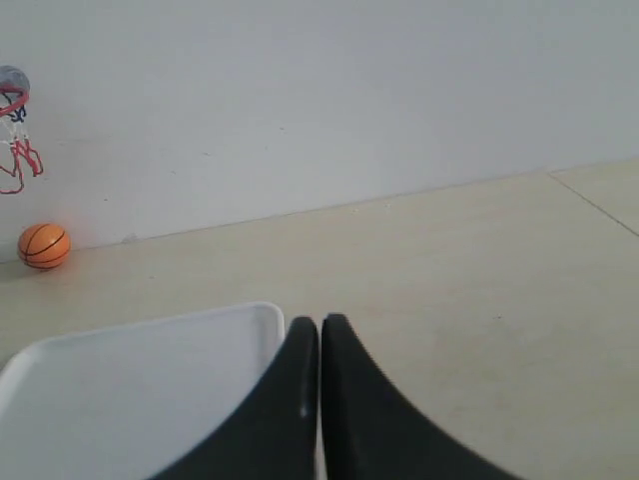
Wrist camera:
**Measured from the camera, is the spot at pixel (296, 370) farther than the spot at pixel (261, 278)?
A) No B) Yes**
A) No

**Is the camera more than 9.9 inches away from the spot at pixel (159, 401)?
A) No B) Yes**
B) Yes

**What's the depth of the spot at pixel (281, 140) in this frame?
A) 54 inches B) 25 inches**
B) 25 inches

